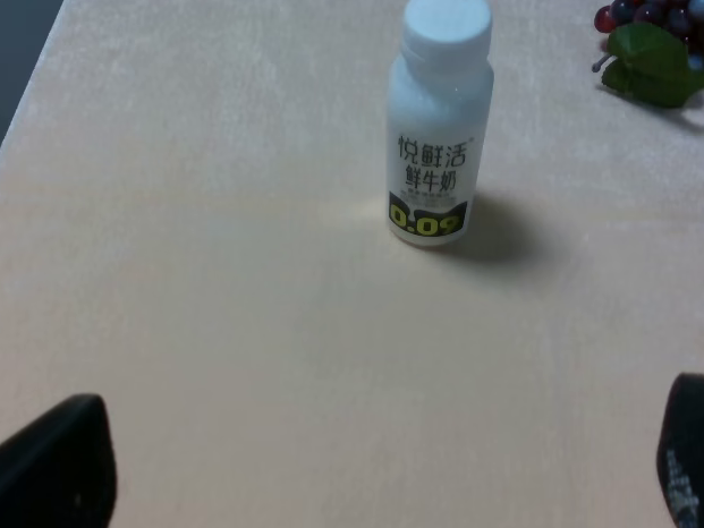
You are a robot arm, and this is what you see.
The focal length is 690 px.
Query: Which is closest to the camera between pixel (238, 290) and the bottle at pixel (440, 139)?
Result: The bottle at pixel (440, 139)
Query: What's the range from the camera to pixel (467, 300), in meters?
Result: Roughly 0.379 m
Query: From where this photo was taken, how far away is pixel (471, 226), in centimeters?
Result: Roughly 41.0 cm
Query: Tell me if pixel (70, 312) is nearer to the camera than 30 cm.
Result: No
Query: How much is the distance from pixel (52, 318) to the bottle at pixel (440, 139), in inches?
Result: Roughly 9.0 in
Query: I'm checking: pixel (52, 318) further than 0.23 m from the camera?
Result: Yes
